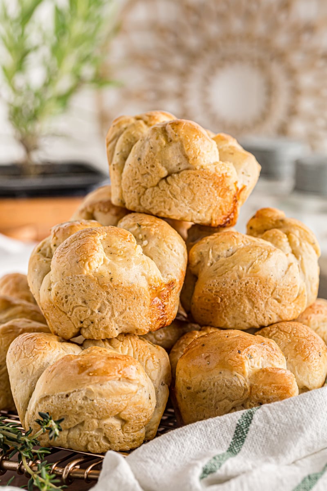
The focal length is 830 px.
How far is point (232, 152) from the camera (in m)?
0.455
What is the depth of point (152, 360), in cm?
40.2
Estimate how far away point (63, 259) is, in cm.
39.5
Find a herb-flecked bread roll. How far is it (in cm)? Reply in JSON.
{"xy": [90, 388], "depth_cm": 36.5}
